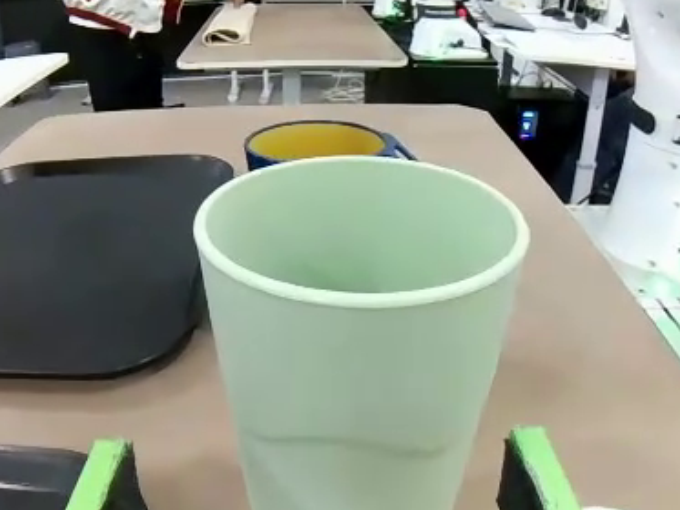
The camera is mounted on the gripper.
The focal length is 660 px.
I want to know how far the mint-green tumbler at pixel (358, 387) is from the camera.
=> 0.148 m
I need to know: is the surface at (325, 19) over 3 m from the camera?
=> no
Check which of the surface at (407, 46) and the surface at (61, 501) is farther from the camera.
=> the surface at (407, 46)
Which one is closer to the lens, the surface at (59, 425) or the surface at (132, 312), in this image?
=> the surface at (59, 425)
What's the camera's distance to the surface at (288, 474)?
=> 0.171 m
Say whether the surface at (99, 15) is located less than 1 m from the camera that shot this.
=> no
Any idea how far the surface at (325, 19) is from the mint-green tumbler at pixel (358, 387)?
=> 2.281 m
